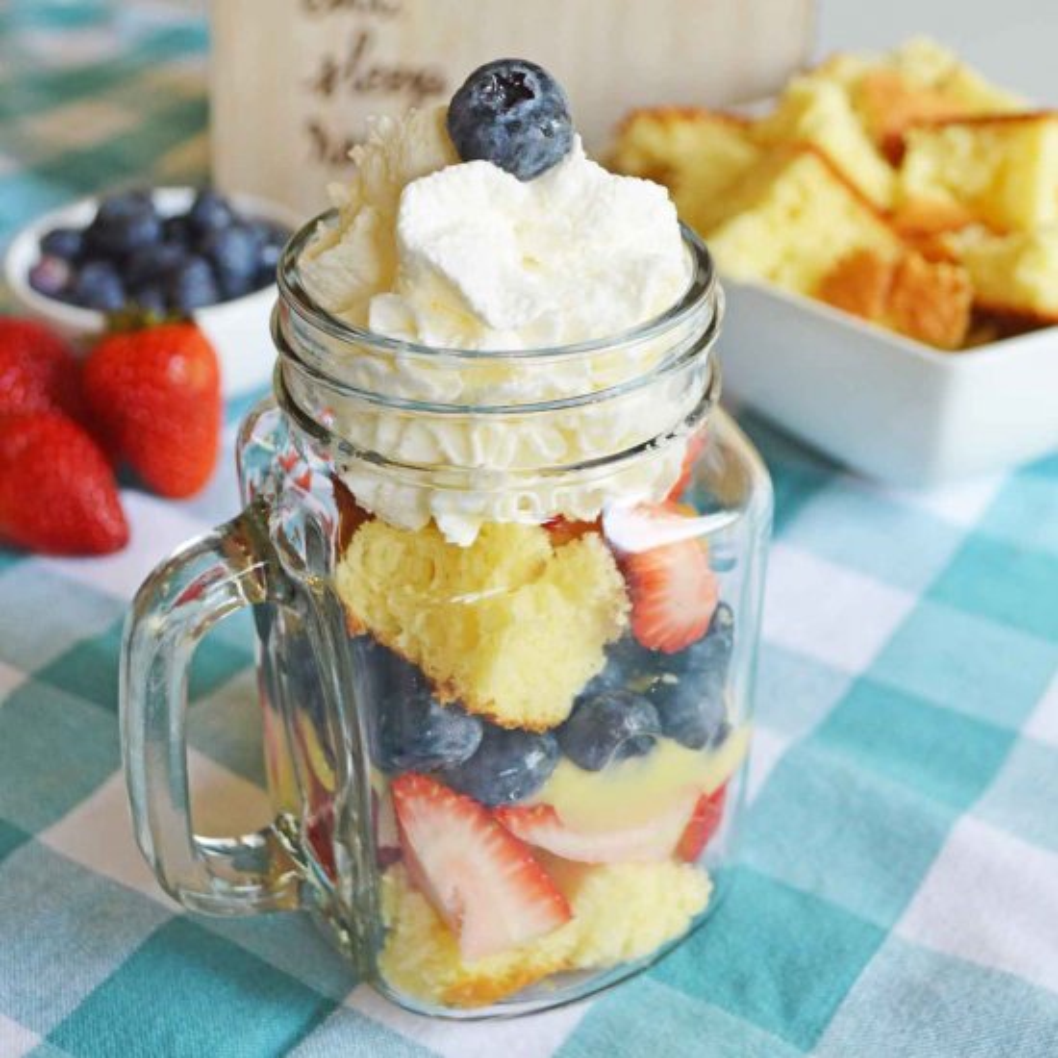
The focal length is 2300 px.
<question>Depth-wise, the sponge cake piece at 576,945 or the bowl of blueberries at 158,268: which comes first?
A) the sponge cake piece
B) the bowl of blueberries</question>
<answer>A</answer>
<question>Can you estimate how long the sponge cake piece at 576,945 is?
A) 1.3in
B) 2.3in</question>
<answer>B</answer>
<question>What is the maximum extent of the dessert in jar?
A) 6.0in
B) 4.1in</question>
<answer>A</answer>
<question>teleop here, will the dessert in jar fit between the pads at 2in open?
A) Yes
B) No</question>
<answer>B</answer>
<question>How far should the jaws open to grab the whole strawberry at 158,404?</question>
<answer>1.2in</answer>
<question>Quick check: how far is the bowl of blueberries at 158,268 from the sliced strawberry at 599,841?
A) 10.7in
B) 48.3in
C) 22.8in</question>
<answer>A</answer>
<question>In this picture, how far from the camera is the dessert in jar?
A) 14.3in
B) 9.0in
C) 5.6in
D) 22.9in</question>
<answer>A</answer>
